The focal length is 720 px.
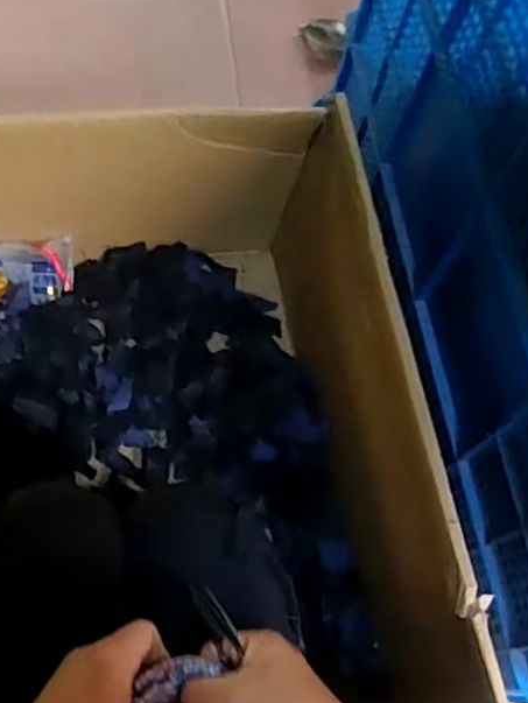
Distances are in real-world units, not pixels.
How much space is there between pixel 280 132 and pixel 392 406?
13.43 inches

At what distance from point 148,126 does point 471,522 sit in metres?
0.55

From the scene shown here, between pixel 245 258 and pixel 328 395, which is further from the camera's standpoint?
pixel 245 258

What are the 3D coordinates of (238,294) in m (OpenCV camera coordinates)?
(-0.042, -0.070, 1.026)

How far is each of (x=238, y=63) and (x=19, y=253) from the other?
0.55 metres

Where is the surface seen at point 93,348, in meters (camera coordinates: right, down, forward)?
(-0.231, 0.001, 0.944)

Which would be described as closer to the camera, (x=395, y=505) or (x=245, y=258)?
(x=395, y=505)

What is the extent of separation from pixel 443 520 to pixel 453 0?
0.53 metres

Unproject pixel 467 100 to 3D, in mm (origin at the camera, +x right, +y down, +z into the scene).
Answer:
(194, -239, 802)

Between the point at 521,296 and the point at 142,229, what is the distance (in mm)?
488

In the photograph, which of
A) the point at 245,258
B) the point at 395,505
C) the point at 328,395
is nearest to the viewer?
the point at 395,505

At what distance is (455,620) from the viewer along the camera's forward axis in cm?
62.9

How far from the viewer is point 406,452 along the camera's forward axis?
2.349 ft

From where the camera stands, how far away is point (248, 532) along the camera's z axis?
47.7 cm

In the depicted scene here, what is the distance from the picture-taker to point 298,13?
1.33 m

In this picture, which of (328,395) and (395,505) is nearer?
(395,505)

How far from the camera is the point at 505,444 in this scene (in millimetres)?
730

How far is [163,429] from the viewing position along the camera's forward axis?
3.053 feet

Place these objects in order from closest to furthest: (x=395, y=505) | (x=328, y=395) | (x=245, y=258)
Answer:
(x=395, y=505) < (x=328, y=395) < (x=245, y=258)

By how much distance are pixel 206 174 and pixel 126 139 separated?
118 millimetres

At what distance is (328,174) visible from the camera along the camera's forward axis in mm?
860

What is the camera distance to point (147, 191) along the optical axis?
0.90 m

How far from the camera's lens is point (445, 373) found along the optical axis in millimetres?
854
